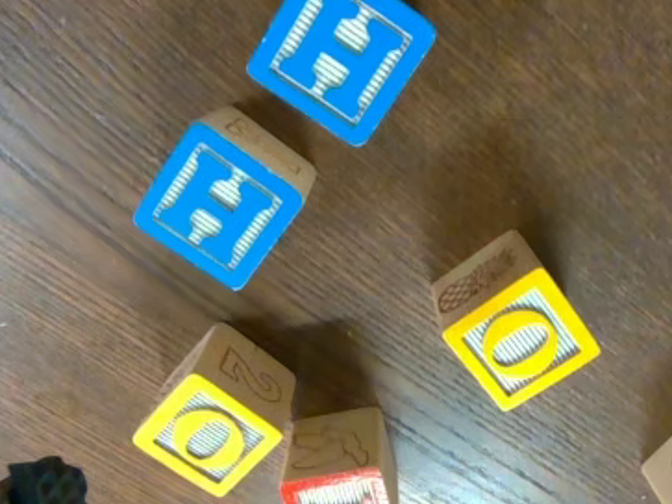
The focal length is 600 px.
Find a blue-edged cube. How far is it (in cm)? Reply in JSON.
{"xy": [224, 199], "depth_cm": 13.7}
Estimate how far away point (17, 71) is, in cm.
15.5
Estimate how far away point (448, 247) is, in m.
0.174
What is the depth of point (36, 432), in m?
0.198
